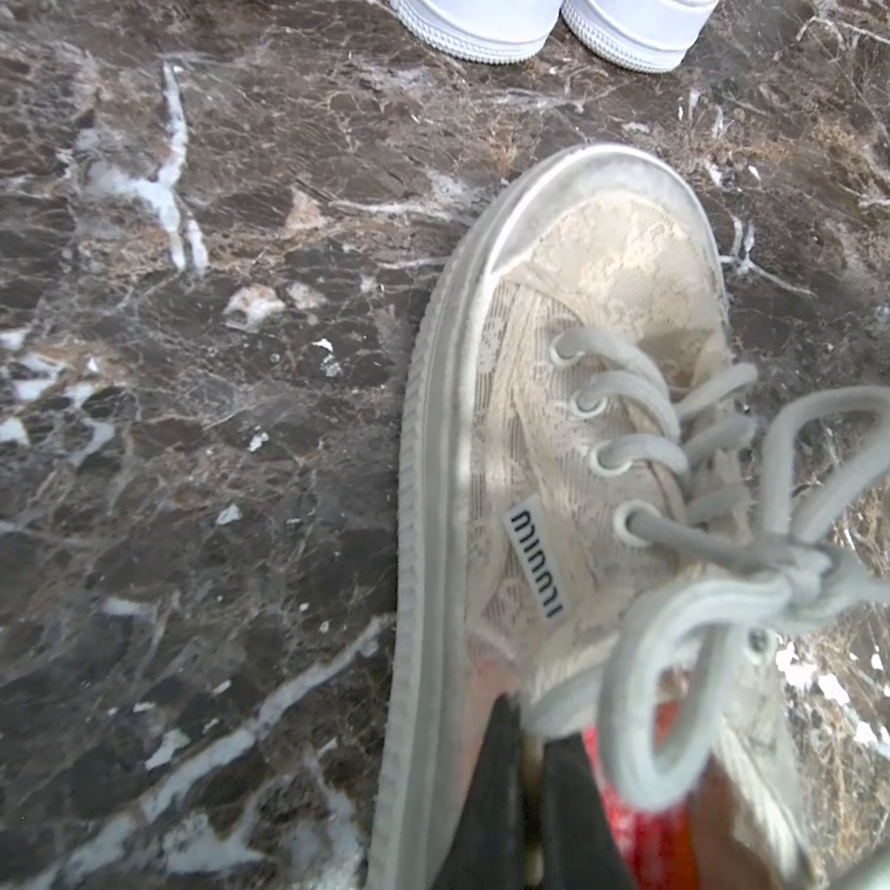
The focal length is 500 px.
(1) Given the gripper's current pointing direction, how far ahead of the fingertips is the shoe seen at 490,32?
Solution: About 18.0cm
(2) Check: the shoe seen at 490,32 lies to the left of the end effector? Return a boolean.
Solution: True
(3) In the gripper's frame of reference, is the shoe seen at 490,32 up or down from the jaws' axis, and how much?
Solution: 13.1cm up
